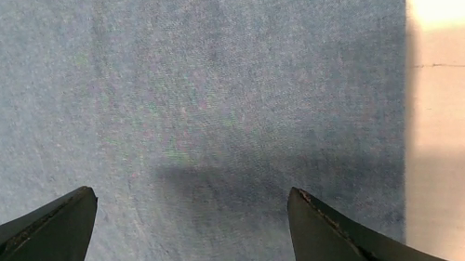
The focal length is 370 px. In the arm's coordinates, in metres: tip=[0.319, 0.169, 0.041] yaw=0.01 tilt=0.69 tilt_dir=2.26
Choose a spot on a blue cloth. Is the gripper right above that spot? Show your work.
Blue cloth: pixel (189, 72)
Going straight down, the gripper lands at: (217, 176)
Offset right in the image ≈ -0.014 m
Offset up in the image ≈ 0.046 m
Image right, in the arm's axes = (cos(yaw), sin(yaw)) = (cos(0.01), sin(0.01)) = (1.000, 0.010)
Image up, in the arm's axes = (-sin(yaw), cos(yaw)) = (-0.010, 1.000)
Move = offset right × image right + offset up × image up = -0.014 × (1.000, 0.010) + 0.046 × (-0.010, 1.000) = (-0.014, 0.046) m
Goal = tip + move = (0.319, 0.169) + (-0.014, 0.046) = (0.305, 0.215) m
Length of the move = √((-0.014)² + 0.046²) = 0.048 m
Lined up (within 0.02 m)? 0.048 ≥ 0.02, so no
